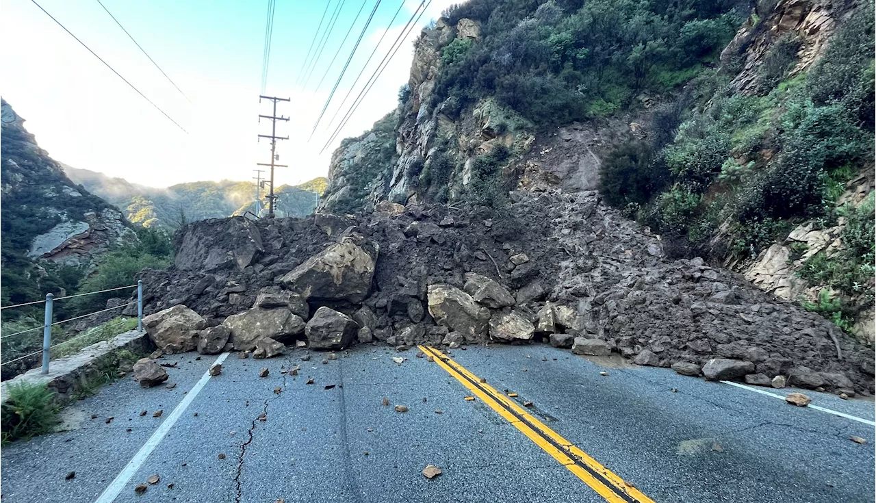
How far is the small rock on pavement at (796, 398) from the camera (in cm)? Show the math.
Edge pixels: (786, 396), (810, 403)
Actual size ≈ 29.3 cm
Size in the image = √((810 - 786)² + (403 - 396)²) = 25 px
Focal length ≈ 400 px
Distance from the camera = focal length × actual size / size in the image = 400 × 29.3 / 25 = 468.8 cm
